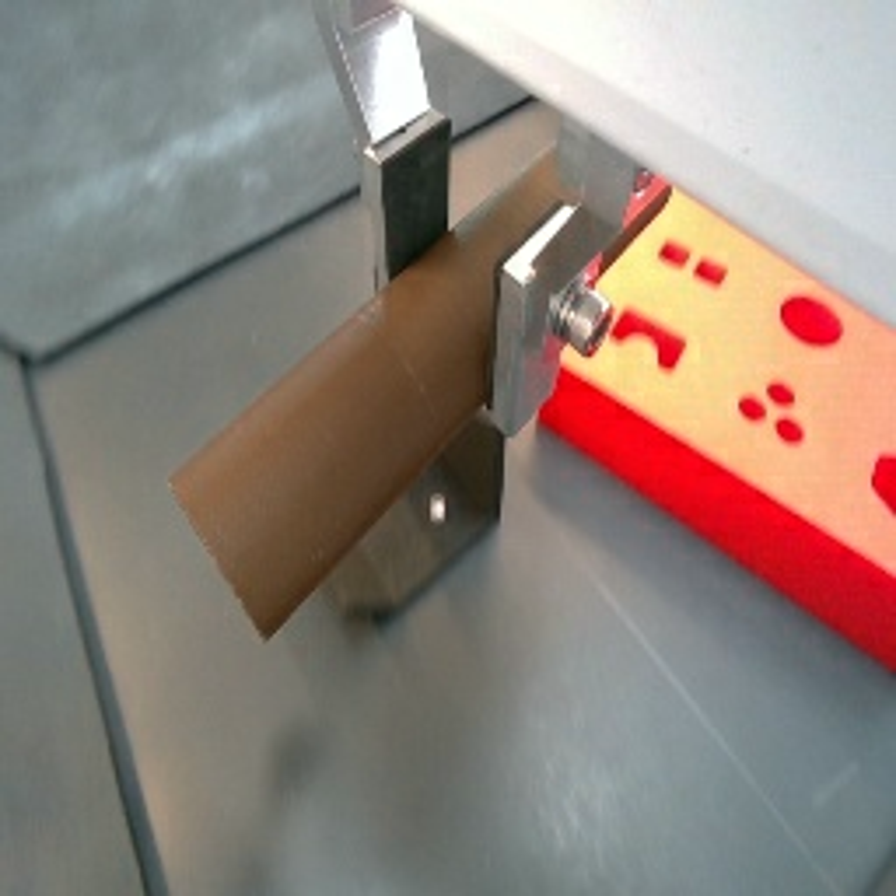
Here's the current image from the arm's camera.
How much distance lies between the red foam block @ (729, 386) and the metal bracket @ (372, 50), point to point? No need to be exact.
267 mm

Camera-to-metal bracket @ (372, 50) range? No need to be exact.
118 mm

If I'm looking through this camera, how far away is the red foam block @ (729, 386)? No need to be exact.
310 mm

